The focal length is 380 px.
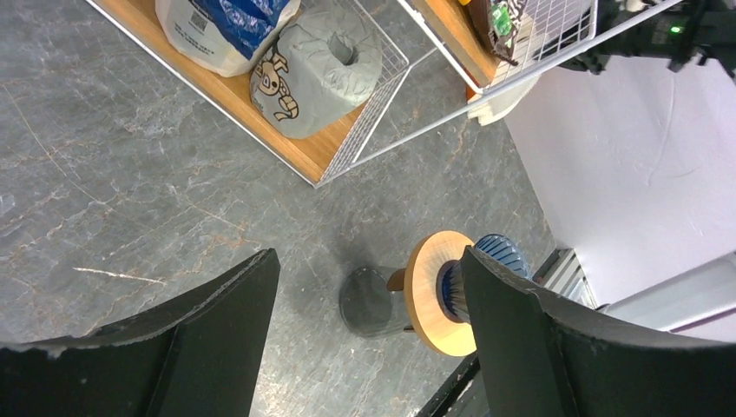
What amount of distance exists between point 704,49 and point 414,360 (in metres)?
0.529

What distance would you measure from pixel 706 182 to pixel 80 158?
899 mm

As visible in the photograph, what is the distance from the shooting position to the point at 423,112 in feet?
2.061

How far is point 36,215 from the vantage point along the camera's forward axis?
0.292 m

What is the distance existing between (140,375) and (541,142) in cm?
87.9

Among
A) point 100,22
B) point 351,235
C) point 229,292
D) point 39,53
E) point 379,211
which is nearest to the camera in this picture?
point 229,292

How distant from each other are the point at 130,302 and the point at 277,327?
0.452ft

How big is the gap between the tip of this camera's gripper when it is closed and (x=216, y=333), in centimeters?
7.0

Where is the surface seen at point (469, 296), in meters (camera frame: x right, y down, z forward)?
(0.036, 0.033, 0.142)

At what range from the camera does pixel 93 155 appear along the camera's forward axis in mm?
324

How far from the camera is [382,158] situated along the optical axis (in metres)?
0.544

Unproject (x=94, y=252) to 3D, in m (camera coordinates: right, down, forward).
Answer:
(-0.234, 0.036, 0.310)

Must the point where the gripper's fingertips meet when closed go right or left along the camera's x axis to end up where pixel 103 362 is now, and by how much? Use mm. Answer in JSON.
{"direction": "left", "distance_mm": 37}

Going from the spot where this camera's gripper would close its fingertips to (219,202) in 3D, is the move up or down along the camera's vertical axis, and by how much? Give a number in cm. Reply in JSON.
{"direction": "up", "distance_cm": 2.5}

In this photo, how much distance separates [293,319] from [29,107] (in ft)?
0.982

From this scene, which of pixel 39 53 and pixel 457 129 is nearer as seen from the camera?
pixel 39 53

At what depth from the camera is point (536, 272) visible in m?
0.749

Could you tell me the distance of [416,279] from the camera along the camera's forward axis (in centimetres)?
33.6

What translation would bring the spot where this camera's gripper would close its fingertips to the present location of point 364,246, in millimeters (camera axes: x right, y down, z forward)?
(-10, 29, 339)

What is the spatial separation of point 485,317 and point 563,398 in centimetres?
4.8

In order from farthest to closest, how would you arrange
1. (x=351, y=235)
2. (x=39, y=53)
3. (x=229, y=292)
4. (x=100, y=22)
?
(x=351, y=235), (x=100, y=22), (x=39, y=53), (x=229, y=292)

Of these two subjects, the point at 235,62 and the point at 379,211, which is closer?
the point at 235,62

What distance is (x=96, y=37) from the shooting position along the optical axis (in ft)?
1.135

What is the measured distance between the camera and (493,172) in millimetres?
720

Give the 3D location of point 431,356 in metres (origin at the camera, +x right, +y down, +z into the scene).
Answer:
(0.080, 0.204, 0.519)

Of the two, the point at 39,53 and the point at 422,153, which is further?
the point at 422,153

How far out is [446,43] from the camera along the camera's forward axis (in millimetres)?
264
